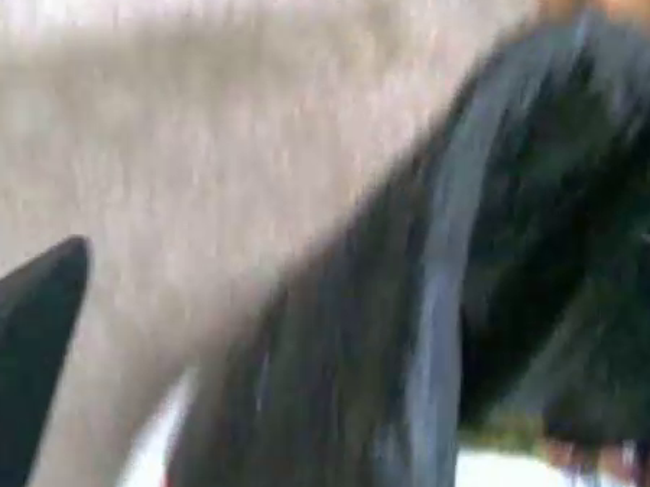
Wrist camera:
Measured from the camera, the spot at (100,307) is 0.381 m away.
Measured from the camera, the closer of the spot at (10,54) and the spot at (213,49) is the spot at (10,54).
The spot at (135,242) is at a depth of 0.402 m.
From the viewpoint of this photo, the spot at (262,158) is 0.468 m away.
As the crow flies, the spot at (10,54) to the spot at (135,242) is 0.102 m.
